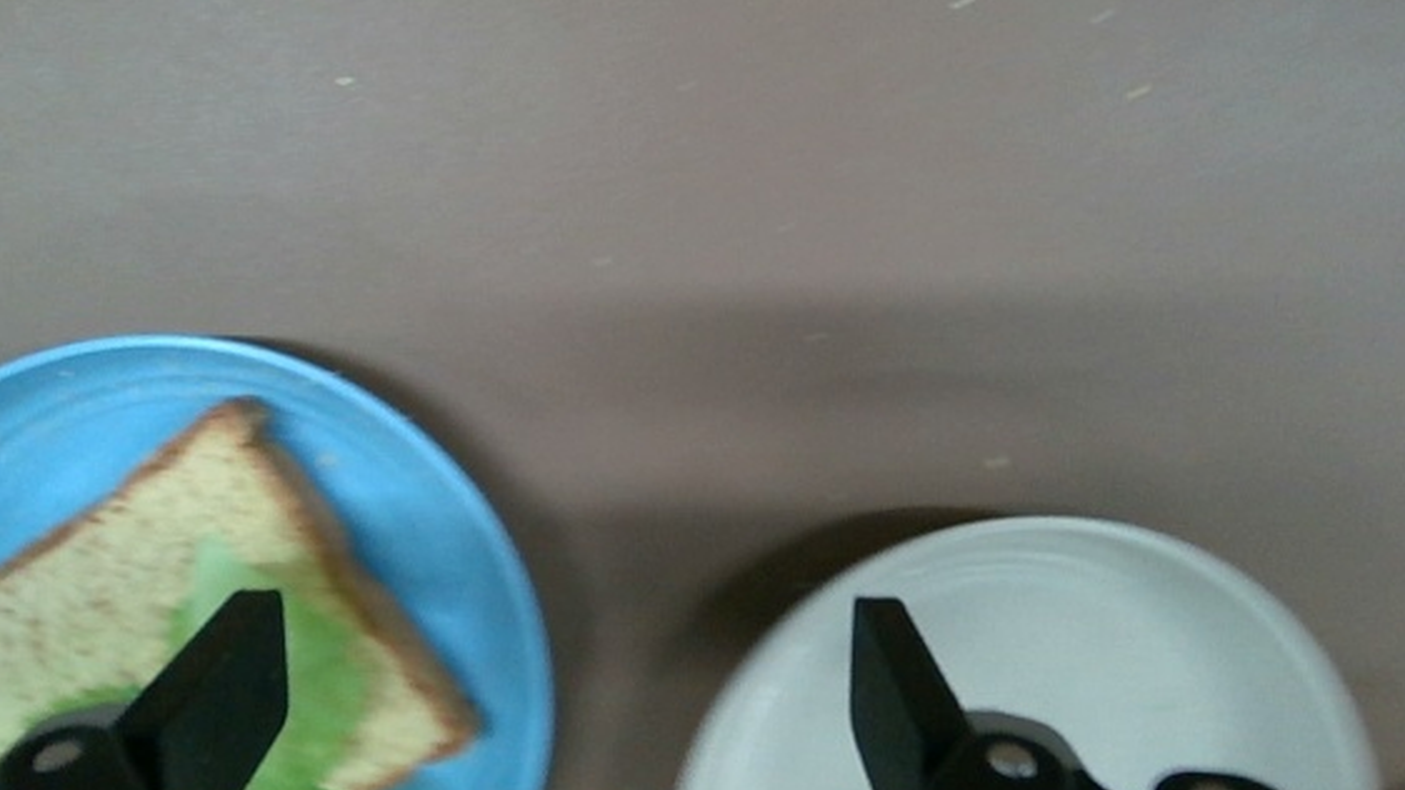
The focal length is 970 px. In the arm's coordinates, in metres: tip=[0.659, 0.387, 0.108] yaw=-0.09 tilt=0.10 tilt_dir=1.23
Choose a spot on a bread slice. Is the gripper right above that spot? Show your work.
Bread slice: pixel (66, 623)
Spot straight below the gripper: (590, 466)
Error right in the image ≈ -0.138 m
Error up in the image ≈ -0.035 m
Image right, in the arm's axes = (cos(yaw), sin(yaw)) = (cos(-0.09), sin(-0.09)) = (0.996, -0.090)
Image up, in the arm's axes = (-sin(yaw), cos(yaw)) = (0.090, 0.996)
Move = error right · image right + error up · image up = -0.138 · (0.996, -0.090) + (-0.035) · (0.090, 0.996) = (-0.141, -0.022) m
Target = tip + move = (0.659, 0.387) + (-0.141, -0.022) = (0.518, 0.365) m
Length of the move = √((-0.141)² + (-0.022)²) = 0.143 m
Lined up (within 0.02 m)? 0.143 ≥ 0.02, so no
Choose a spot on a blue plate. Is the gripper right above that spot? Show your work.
Blue plate: pixel (21, 448)
Spot straight below the gripper: (590, 466)
Error right in the image ≈ -0.155 m
Error up in the image ≈ 0.010 m
Image right, in the arm's axes = (cos(yaw), sin(yaw)) = (cos(-0.09), sin(-0.09)) = (0.996, -0.090)
Image up, in the arm's axes = (-sin(yaw), cos(yaw)) = (0.090, 0.996)
Move = error right · image right + error up · image up = -0.155 · (0.996, -0.090) + 0.010 · (0.090, 0.996) = (-0.153, 0.024) m
Target = tip + move = (0.659, 0.387) + (-0.153, 0.024) = (0.506, 0.411) m
Length of the move = √((-0.153)² + 0.024²) = 0.155 m
Lined up (within 0.02 m)? 0.155 ≥ 0.02, so no
